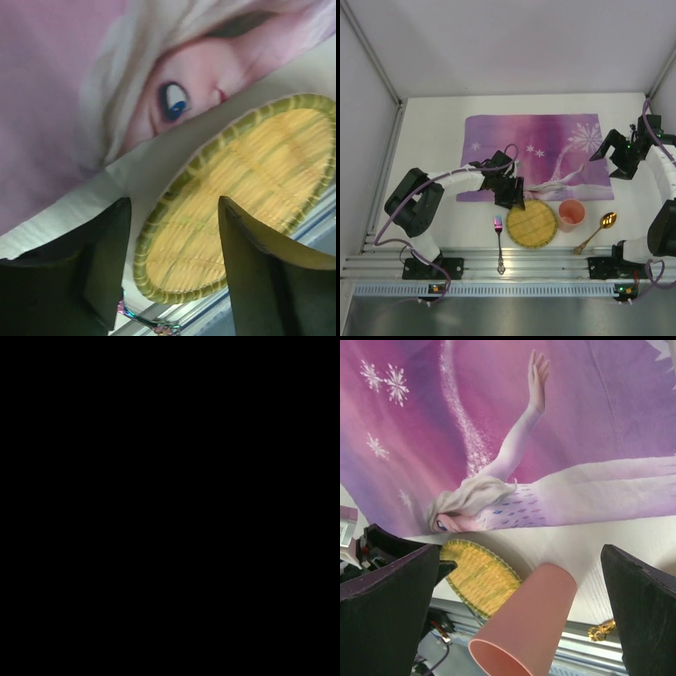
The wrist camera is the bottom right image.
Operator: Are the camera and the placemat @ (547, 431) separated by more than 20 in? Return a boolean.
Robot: False
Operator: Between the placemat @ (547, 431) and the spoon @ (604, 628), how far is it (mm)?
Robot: approx 268 mm
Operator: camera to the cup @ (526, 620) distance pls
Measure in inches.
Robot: I'd say 10.7 in.
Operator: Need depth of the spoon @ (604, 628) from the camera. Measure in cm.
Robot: 35.1 cm or so.
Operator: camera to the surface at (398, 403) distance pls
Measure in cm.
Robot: Approximately 33.8 cm.
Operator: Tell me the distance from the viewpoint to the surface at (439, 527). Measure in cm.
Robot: Its depth is about 43.3 cm.
